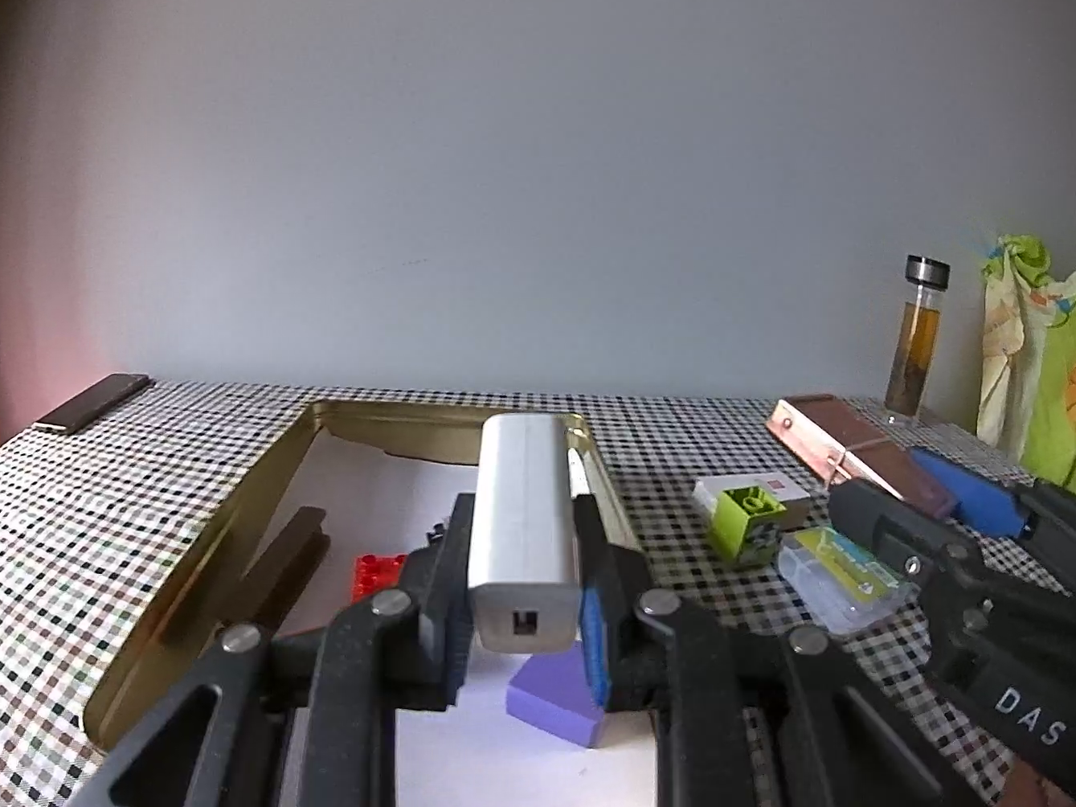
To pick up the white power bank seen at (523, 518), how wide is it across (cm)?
2.0

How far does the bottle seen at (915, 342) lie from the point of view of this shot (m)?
0.466

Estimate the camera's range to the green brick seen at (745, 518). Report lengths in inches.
9.6

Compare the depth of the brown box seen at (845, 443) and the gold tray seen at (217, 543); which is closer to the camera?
brown box

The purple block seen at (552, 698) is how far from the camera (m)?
0.148

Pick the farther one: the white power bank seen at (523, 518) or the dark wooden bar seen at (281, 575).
dark wooden bar

